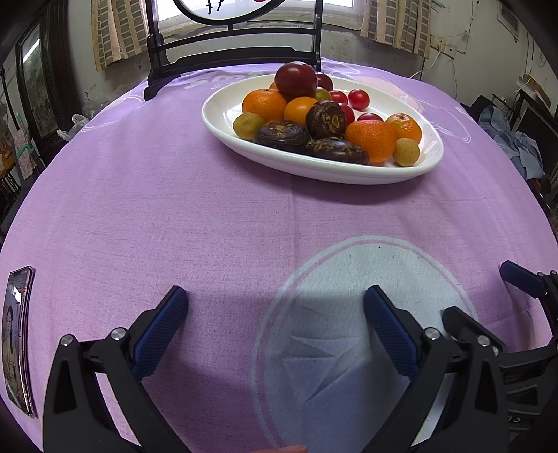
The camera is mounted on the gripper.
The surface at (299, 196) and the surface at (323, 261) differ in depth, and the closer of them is the surface at (323, 261).
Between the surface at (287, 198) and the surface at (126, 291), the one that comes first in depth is the surface at (126, 291).
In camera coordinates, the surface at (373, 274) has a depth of 4.7 inches.
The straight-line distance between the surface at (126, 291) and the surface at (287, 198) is 5.0 inches.
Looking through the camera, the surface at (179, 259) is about 4.8 inches away.
